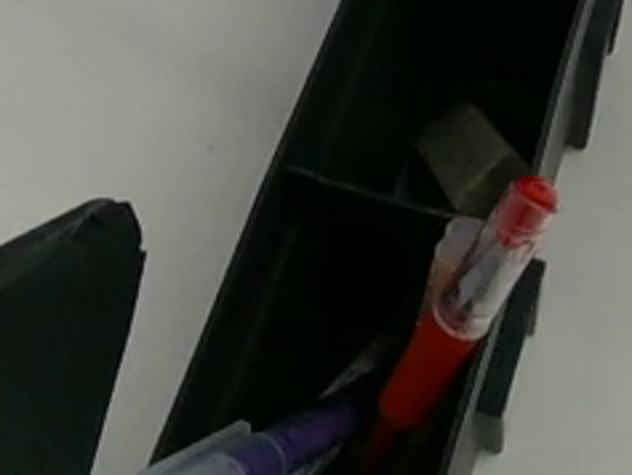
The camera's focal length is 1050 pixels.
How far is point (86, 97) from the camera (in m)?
0.325
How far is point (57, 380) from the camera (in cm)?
12.1
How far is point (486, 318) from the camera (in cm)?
18.5
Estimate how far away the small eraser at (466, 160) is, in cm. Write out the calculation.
Physical size ≈ 1.9 cm
Endpoints: (438, 184), (497, 135)
Size in pixels = √((497 − 438)² + (184 − 135)²) = 77 px
Depth = focal length × physical size ÷ size in pixels = 1050 × 1.9 ÷ 77 = 25.9 cm
